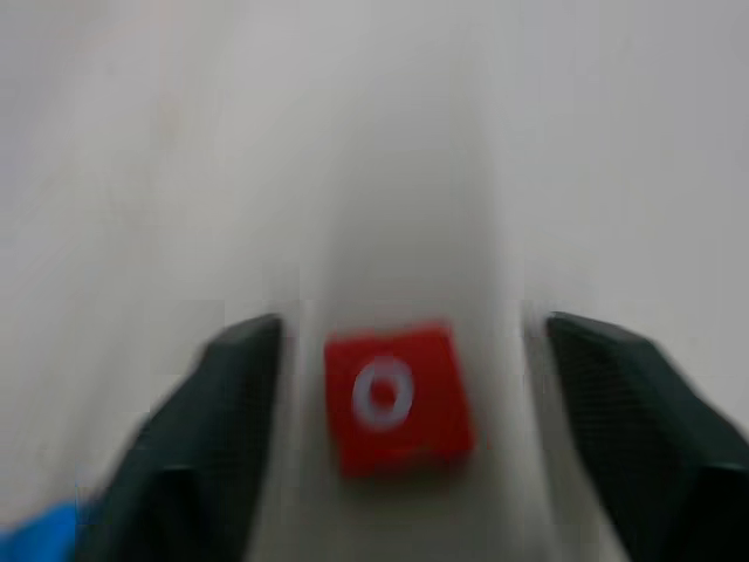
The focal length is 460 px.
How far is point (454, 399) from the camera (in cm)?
9.1
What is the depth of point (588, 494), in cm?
8.5
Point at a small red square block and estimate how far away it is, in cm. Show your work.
Location: (399, 415)
Edge pixels: (328, 411), (463, 390)
Size in the image = √((463 − 328)² + (411 − 390)²) = 137 px
Actual size ≈ 2.7 cm
Depth = focal length × actual size / size in the image = 460 × 2.7 / 137 = 9.1 cm
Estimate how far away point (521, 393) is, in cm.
9.6
